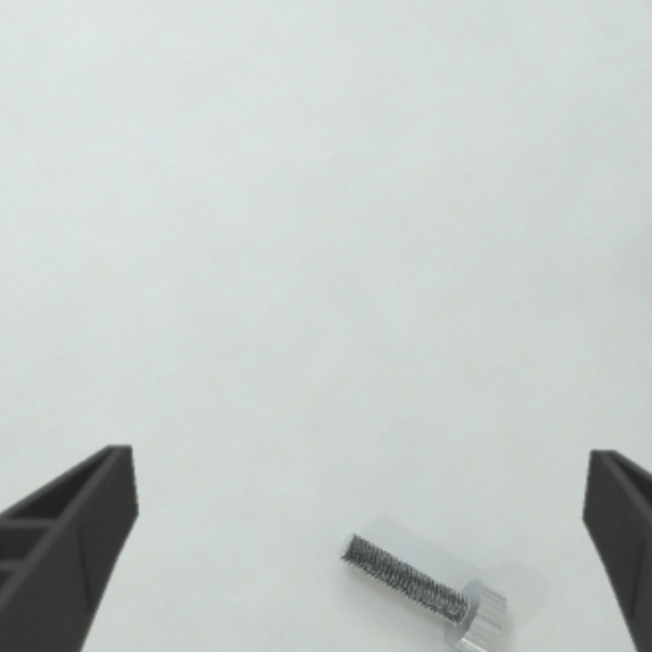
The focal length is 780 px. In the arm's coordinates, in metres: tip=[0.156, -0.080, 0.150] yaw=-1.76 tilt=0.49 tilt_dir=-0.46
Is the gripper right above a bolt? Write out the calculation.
Bolt: pixel (462, 611)
Going straight down, the gripper lands at: (299, 449)
Gap right in the image: about 0.053 m
Gap up in the image: about -0.051 m
Image right, in the arm's axes = (cos(yaw), sin(yaw)) = (cos(-1.76), sin(-1.76)) = (-0.188, -0.982)
Image up, in the arm's axes = (-sin(yaw), cos(yaw)) = (0.982, -0.188)
Move = gap right * image right + gap up * image up = 0.053 * (-0.188, -0.982) + (-0.051) * (0.982, -0.188) = (-0.060, -0.042) m
New position = tip + move = (0.156, -0.080) + (-0.060, -0.042) = (0.096, -0.122) m
Length of the move = sqrt((-0.060)^2 + (-0.042)^2) = 0.073 m
Lined up (within 0.02 m)? 0.073 >= 0.02, so no
